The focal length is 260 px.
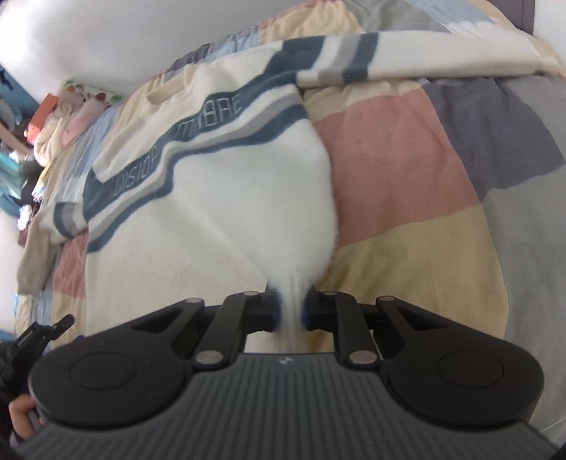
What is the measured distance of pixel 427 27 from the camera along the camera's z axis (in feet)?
1.134

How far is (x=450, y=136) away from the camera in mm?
252

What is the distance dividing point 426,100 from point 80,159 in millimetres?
966

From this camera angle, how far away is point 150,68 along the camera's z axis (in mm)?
1457

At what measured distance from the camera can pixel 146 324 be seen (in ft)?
0.232

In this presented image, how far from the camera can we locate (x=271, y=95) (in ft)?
1.111

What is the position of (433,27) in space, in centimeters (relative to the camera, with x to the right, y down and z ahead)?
(27.7, -36.1, 34.1)

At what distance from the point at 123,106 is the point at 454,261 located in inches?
37.89

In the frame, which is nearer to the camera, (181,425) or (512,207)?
(181,425)

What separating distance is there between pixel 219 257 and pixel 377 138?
22.1 centimetres

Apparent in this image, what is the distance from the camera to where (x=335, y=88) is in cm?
35.0

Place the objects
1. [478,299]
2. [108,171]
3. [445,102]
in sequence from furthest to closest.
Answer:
[108,171]
[445,102]
[478,299]

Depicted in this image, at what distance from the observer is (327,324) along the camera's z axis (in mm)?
91

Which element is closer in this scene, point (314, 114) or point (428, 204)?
point (428, 204)

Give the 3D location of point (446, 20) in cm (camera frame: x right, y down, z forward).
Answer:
(32.1, -39.7, 34.0)

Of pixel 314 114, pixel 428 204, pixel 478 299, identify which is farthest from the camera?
pixel 314 114

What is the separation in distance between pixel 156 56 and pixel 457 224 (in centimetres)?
193.0

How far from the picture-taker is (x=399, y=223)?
23.1cm

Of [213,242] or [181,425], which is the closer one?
[181,425]

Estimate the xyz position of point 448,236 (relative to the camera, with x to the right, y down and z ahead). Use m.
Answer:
(0.146, 0.016, 0.206)

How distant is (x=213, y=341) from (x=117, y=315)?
0.306 m

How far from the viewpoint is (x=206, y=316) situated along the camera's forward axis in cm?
8.4

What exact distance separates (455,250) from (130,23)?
6.400 feet
